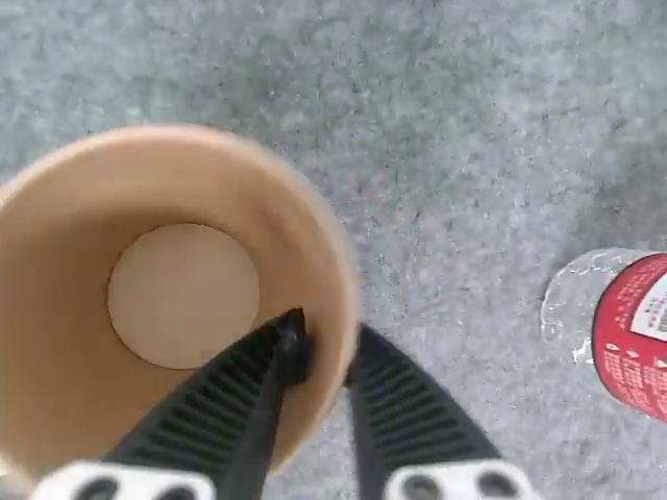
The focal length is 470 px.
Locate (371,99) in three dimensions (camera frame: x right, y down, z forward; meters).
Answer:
(0.017, -0.057, 0.187)

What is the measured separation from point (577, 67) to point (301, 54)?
4.77 inches

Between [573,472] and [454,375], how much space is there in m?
0.084

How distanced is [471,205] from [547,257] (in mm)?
45

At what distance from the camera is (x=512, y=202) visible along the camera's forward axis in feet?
0.674

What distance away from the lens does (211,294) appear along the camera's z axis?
170 millimetres

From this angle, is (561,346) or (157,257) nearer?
(157,257)

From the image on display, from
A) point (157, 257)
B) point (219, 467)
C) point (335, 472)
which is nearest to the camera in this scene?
point (219, 467)

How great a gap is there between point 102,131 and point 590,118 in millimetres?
200

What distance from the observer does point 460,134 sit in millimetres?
197

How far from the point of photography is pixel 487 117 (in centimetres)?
19.9

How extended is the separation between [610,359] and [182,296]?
0.156 metres

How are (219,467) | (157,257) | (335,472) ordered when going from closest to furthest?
(219,467), (157,257), (335,472)

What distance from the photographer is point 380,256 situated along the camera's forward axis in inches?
7.67

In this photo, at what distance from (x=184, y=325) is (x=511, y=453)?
0.524 ft

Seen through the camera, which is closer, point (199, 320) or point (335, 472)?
point (199, 320)

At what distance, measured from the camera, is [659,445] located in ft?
0.780

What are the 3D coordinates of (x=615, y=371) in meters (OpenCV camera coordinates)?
(0.104, 0.046, 0.172)

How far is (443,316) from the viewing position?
20.4cm

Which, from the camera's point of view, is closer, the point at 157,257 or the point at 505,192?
the point at 157,257

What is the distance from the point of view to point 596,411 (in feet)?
0.744

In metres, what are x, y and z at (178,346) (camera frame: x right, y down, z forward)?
(-0.053, 0.036, 0.169)

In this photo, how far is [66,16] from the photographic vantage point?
0.160 m
